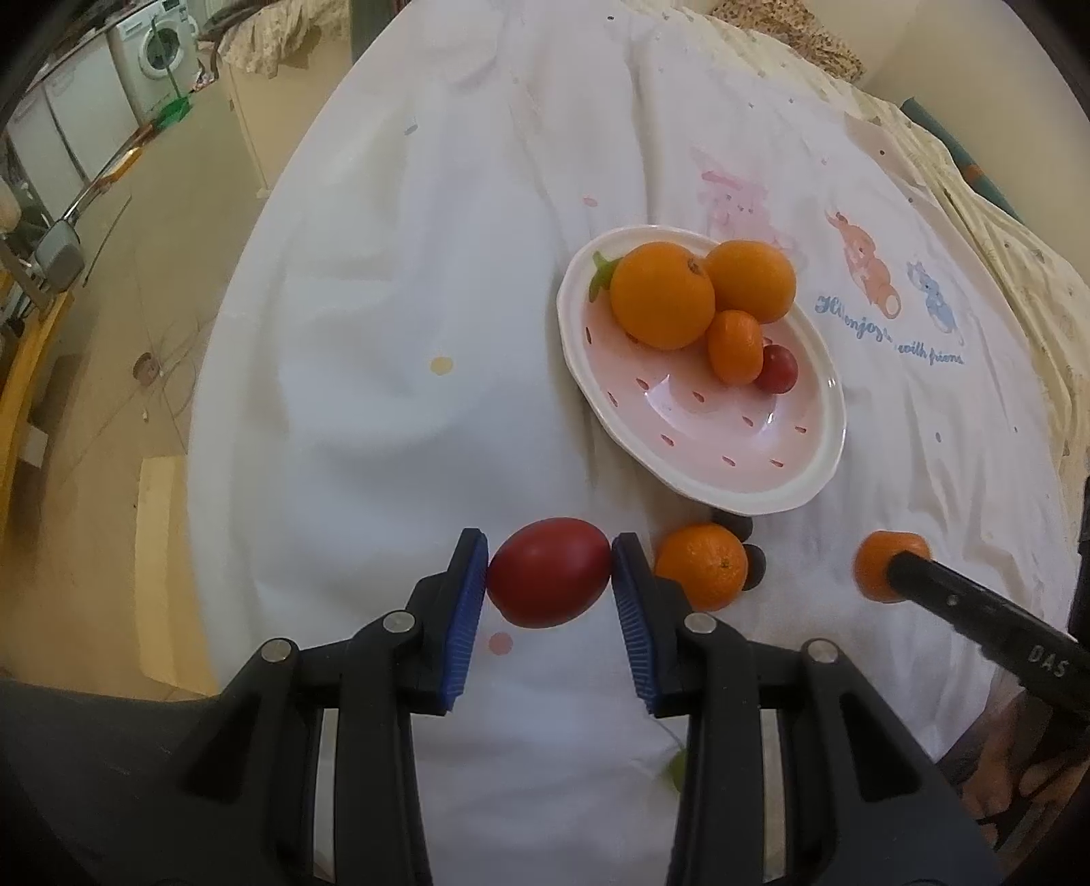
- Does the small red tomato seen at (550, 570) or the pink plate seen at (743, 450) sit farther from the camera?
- The pink plate is further away.
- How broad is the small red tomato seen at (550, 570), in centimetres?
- Around 3.8 centimetres, I'd say.
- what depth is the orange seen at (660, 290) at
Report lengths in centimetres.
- It's 20.3 centimetres away.
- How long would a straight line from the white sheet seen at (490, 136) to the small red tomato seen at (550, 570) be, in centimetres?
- Best guess: 30.6 centimetres.
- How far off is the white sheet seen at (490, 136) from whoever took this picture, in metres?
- Somewhere near 0.257 metres.
